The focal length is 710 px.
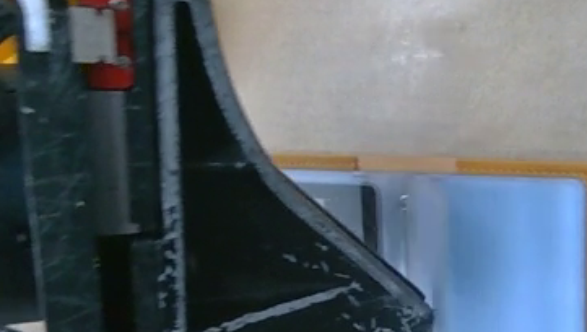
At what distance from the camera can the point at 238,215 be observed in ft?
0.567

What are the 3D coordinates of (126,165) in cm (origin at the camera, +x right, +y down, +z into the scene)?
(-3.1, 0.0, 14.6)

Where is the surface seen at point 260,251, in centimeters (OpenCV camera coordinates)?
(-0.7, 2.1, 17.7)

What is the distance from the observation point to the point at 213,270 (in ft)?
0.572

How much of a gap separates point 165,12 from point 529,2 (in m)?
0.116

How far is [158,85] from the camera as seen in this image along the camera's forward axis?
146 millimetres

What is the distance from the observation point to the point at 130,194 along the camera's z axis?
148mm

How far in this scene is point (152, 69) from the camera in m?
0.145

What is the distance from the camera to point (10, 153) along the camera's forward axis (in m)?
0.147

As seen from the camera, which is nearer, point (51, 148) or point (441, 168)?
point (51, 148)

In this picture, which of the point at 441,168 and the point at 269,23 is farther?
the point at 269,23

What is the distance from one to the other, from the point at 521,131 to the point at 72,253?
0.136 m

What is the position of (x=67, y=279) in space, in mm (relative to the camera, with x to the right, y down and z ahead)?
(-42, 22, 142)

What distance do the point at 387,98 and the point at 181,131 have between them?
0.104 metres

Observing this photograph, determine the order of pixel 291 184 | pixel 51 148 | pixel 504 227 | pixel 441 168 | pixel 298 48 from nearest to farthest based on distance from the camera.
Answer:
pixel 51 148 → pixel 291 184 → pixel 504 227 → pixel 441 168 → pixel 298 48

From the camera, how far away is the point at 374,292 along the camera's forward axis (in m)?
0.192

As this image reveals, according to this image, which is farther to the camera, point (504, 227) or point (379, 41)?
point (379, 41)

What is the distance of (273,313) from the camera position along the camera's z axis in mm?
181

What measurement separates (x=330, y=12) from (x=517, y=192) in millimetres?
97

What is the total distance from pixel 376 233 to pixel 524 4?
0.090 m

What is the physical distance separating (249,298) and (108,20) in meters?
0.074

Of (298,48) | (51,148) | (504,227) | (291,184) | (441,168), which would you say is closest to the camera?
(51,148)

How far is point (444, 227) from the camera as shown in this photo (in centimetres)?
22.9
